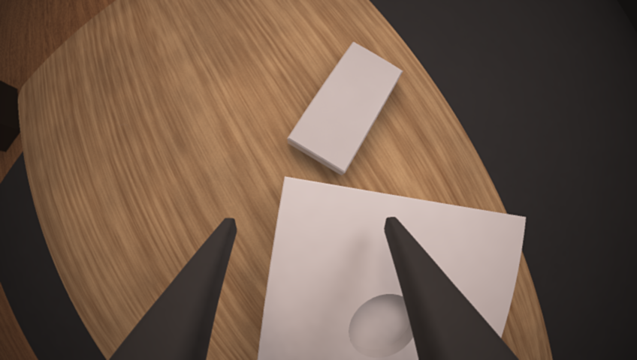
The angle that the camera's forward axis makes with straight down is 7°.
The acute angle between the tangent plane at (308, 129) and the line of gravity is 90°.
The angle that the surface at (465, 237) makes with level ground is 0°.
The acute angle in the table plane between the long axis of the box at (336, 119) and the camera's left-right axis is 59°.
